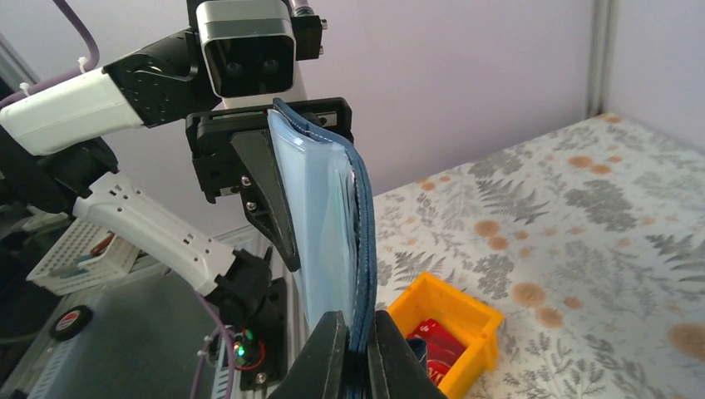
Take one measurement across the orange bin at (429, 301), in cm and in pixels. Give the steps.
True span ≈ 13.6 cm
Opposite edges: (407, 288), (489, 370)
Span in the image = √((489 - 407)² + (370 - 288)²) = 116 px
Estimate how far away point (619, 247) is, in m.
0.505
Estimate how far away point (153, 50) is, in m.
0.270
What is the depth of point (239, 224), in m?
0.838
